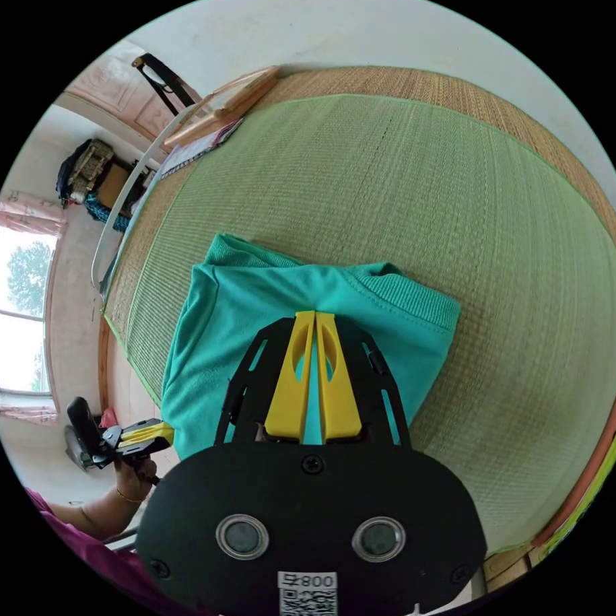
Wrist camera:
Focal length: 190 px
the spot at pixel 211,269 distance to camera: 25.8 cm.
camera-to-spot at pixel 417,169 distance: 22.4 cm.
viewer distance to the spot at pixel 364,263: 23.6 cm.
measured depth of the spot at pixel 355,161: 26.3 cm.
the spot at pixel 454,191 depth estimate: 20.2 cm.
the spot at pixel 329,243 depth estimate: 25.7 cm.
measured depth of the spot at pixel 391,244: 22.8 cm.
